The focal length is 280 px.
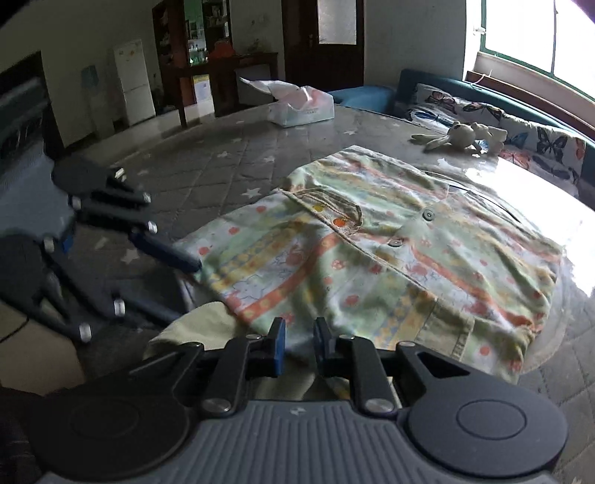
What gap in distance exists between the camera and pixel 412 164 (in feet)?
1.232

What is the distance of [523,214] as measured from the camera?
0.935ft

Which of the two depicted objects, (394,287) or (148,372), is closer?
(148,372)

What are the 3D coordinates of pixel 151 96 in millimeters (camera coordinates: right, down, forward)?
(-2280, -2508, 3335)

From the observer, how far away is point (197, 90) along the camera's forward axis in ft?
12.057

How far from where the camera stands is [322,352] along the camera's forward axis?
104mm

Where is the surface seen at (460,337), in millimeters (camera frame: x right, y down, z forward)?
(113, 55, 162)

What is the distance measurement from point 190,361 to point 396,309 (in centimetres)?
14.7

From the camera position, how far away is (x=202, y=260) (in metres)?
0.226

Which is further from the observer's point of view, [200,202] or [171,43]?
[171,43]

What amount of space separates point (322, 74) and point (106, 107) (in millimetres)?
3425

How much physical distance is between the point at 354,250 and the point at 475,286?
11.5 cm

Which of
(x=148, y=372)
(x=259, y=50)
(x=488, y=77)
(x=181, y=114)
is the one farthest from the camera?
(x=181, y=114)

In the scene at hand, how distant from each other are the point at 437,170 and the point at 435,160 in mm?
42

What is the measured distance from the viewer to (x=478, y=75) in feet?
4.221

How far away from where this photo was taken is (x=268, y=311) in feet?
0.608

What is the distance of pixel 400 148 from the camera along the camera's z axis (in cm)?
42.0

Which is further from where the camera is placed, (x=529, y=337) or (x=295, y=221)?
(x=295, y=221)

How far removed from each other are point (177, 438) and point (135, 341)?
17.4 centimetres

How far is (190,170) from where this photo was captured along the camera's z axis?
38.7 cm

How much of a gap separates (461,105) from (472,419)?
1775mm

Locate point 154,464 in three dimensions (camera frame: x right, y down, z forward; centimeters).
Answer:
(-2.6, 3.8, 3.5)

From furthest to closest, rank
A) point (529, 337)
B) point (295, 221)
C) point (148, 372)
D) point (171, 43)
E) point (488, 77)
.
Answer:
point (171, 43)
point (488, 77)
point (295, 221)
point (529, 337)
point (148, 372)
